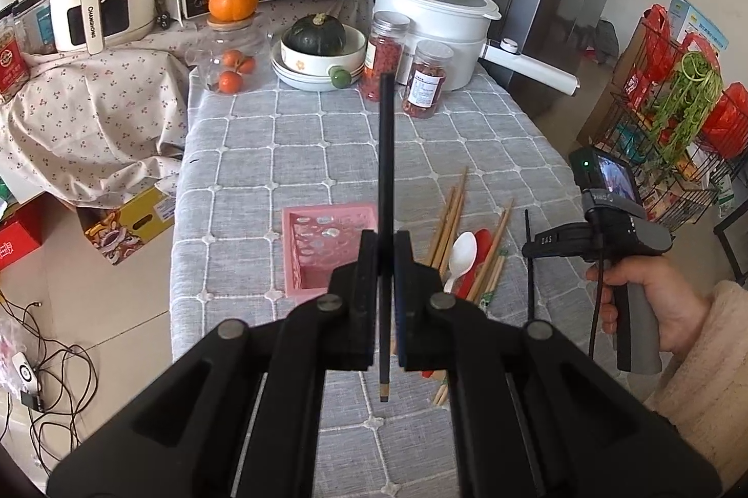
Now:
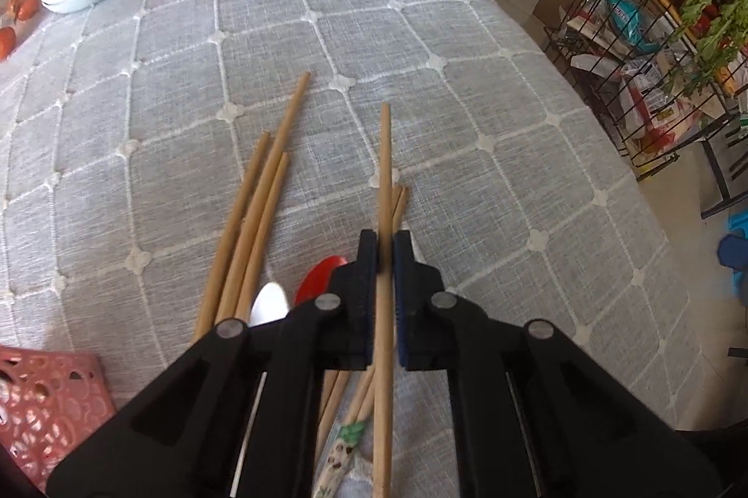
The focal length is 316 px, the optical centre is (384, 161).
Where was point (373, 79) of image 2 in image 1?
[491, 173]
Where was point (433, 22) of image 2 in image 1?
[515, 149]
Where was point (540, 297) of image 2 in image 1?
[560, 264]
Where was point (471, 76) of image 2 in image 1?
[532, 176]
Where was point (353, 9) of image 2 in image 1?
[479, 139]
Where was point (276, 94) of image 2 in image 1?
[453, 172]
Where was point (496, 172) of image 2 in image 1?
[541, 214]
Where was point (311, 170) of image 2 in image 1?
[471, 203]
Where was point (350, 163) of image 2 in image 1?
[485, 203]
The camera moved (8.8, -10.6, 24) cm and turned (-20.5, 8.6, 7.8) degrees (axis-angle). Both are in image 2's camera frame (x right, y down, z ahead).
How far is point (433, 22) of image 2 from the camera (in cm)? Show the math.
Match in image 1: (515, 149)
Lens distortion: too large to triangulate
Depth ≈ 23.9 cm
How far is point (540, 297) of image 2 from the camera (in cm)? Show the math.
Match in image 1: (560, 264)
Lens distortion: too large to triangulate
Depth ≈ 15.1 cm
